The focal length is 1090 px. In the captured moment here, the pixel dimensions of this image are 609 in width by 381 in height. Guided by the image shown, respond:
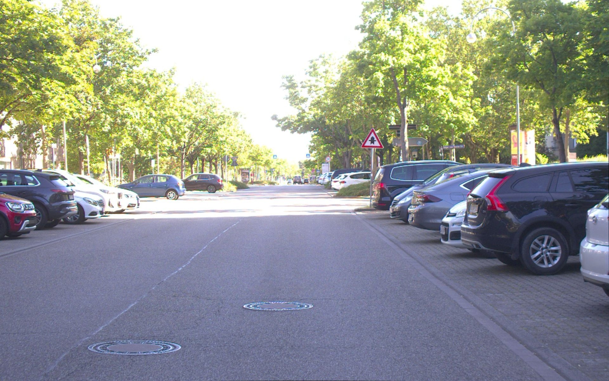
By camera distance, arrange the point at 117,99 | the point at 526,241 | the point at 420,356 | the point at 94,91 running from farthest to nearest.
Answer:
the point at 117,99 → the point at 94,91 → the point at 526,241 → the point at 420,356

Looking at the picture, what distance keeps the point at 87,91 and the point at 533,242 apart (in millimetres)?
40447

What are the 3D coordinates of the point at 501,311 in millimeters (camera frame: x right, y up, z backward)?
(2153, -1341, -11776)

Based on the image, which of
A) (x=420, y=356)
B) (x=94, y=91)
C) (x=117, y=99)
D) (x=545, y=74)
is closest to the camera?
(x=420, y=356)

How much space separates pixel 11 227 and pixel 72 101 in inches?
823

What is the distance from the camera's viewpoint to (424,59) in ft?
139

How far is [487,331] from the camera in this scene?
10498 millimetres

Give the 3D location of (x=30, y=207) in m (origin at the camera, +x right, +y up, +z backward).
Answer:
(-6.25, -0.48, -24.97)

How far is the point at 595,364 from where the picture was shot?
8.48 meters

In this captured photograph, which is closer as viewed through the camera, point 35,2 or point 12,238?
point 12,238

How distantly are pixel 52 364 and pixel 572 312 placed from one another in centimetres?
562

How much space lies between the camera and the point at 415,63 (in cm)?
4137

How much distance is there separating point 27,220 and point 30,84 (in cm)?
1405

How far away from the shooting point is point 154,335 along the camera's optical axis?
10.1 metres

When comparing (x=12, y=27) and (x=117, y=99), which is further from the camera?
(x=117, y=99)

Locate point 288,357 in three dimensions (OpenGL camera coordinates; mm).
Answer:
(-118, -1396, -8980)

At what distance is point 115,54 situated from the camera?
59820mm

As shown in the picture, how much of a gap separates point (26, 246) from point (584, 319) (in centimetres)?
1445

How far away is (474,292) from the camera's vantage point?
13619 millimetres

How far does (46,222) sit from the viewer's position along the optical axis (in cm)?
2551

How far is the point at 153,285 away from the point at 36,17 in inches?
952

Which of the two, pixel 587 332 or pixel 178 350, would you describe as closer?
pixel 178 350

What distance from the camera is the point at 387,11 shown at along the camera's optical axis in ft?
138
